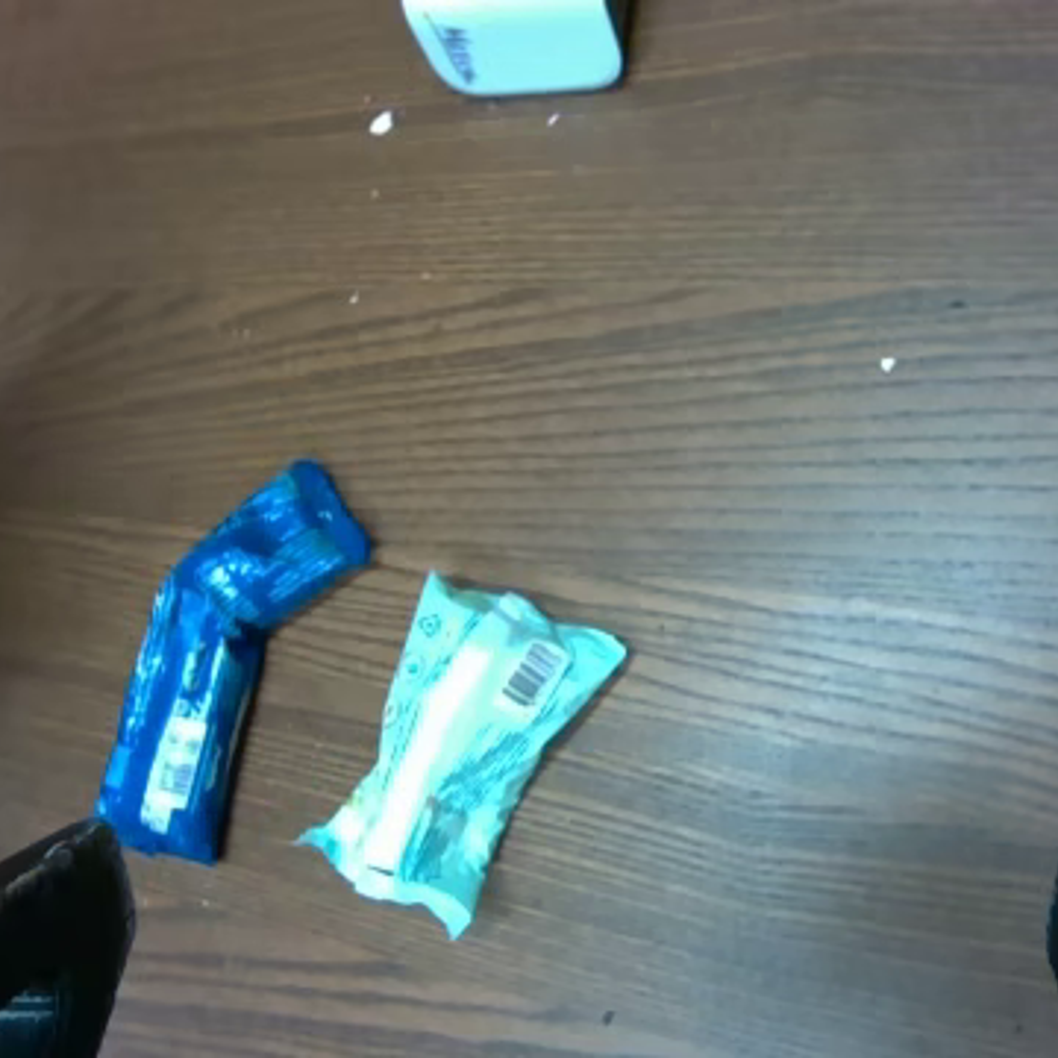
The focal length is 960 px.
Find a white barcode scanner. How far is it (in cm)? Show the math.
Position in the image: (512, 60)
Opposite edges: (424, 48), (621, 48)
Size in pixels = 621 − 424 = 197 px
Real size ≈ 8.7 cm
Depth = focal length × real size ÷ size in pixels = 960 × 8.7 ÷ 197 = 42.4 cm
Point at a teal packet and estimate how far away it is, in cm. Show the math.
Position in the image: (506, 671)
Opposite edges: (388, 900), (531, 607)
Size in pixels = √((531 − 388)² + (900 − 607)²) = 326 px
Real size ≈ 11.9 cm
Depth = focal length × real size ÷ size in pixels = 960 × 11.9 ÷ 326 = 35.0 cm
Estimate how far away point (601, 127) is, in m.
0.418
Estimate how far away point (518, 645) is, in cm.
35.3
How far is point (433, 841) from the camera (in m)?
0.344
